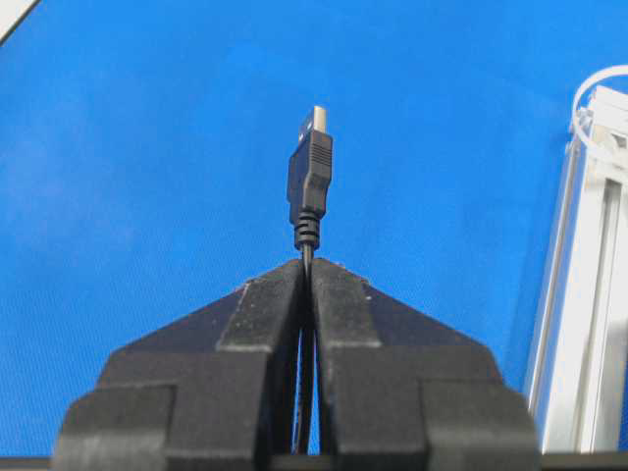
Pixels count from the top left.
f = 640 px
i need the depth for the spot at pixel (391,85)
Answer:
34.7 centimetres
Range to the spot at pixel (68,50)?
Answer:
32.9 centimetres
i need the depth for the spot at pixel (556,207)
Answer:
31.6 centimetres
Relative to the camera, is the spot at pixel (122,397) nearer than the spot at pixel (263,58)? Yes or no?
Answer:
yes
distance camera the spot at pixel (145,230)
Answer:
28.5 centimetres
Along the viewing direction, how far away is the spot at pixel (48,82)?
Answer:
31.7 centimetres
I want to know how far the spot at pixel (391,85) is from the spot at pixel (145,230).
Answer:
15.5 centimetres
